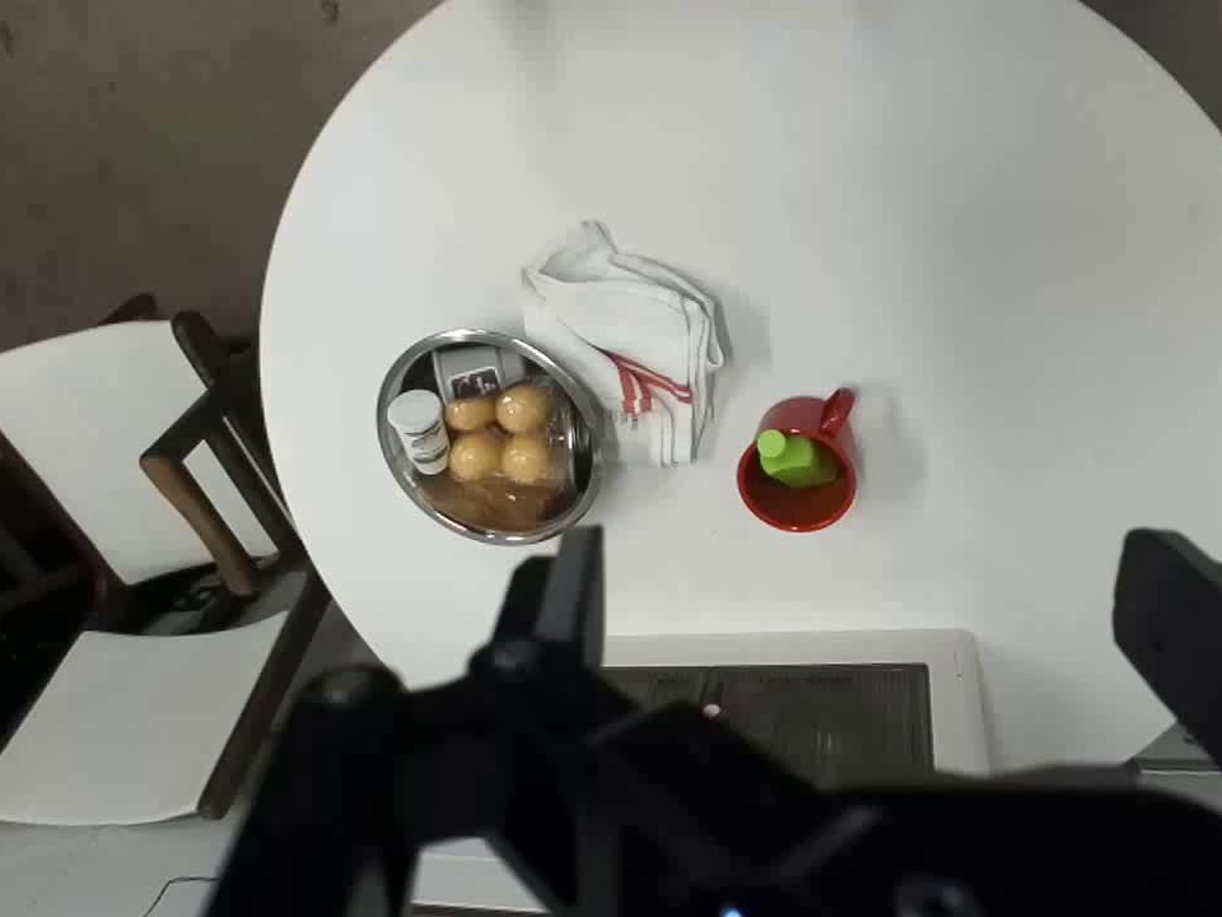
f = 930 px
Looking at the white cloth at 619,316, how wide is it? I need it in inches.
4.9 inches
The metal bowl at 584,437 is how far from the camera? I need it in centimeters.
77.6 centimeters
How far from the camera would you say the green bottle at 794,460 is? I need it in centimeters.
73.3 centimeters
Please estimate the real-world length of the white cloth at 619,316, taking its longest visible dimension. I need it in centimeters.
19.5 centimeters
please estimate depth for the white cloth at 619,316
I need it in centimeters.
72.7 centimeters
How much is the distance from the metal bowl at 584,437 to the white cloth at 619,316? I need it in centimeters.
11.0 centimeters
